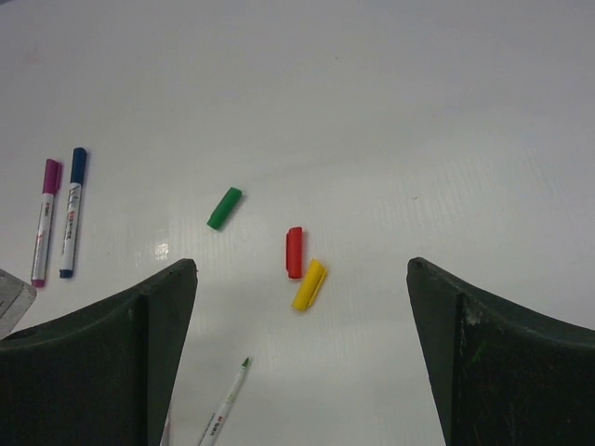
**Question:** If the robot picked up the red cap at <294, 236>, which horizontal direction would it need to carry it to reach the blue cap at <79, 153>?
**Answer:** left

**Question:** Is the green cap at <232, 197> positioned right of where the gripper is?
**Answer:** No

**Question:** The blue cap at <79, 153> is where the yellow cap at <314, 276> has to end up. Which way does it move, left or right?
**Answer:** left

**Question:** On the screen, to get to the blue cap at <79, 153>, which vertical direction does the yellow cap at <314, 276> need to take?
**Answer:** up

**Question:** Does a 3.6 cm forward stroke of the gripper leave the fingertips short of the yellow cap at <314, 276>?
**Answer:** Yes

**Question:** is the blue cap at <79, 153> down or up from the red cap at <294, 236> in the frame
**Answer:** up

